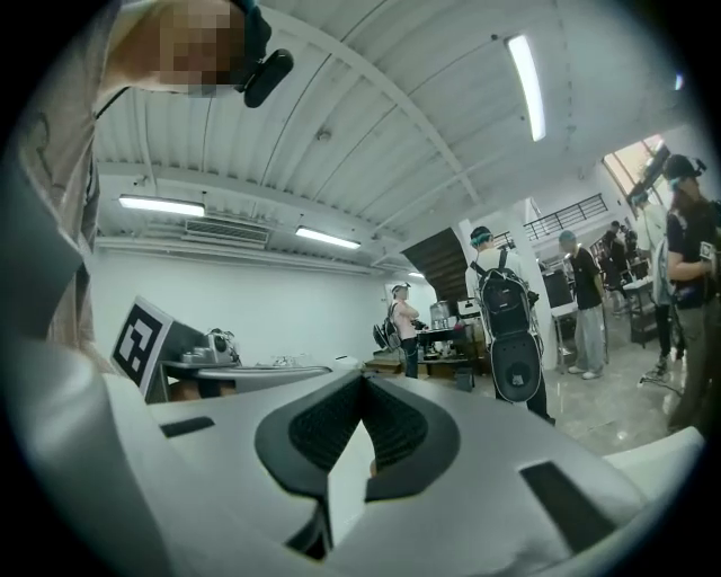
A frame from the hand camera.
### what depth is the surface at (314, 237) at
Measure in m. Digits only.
2.46

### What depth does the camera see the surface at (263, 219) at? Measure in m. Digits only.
2.31

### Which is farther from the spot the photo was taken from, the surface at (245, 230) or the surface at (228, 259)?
surface at (228, 259)

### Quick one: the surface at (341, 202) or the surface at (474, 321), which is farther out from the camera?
surface at (474, 321)

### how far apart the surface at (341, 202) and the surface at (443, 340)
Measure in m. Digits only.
2.49

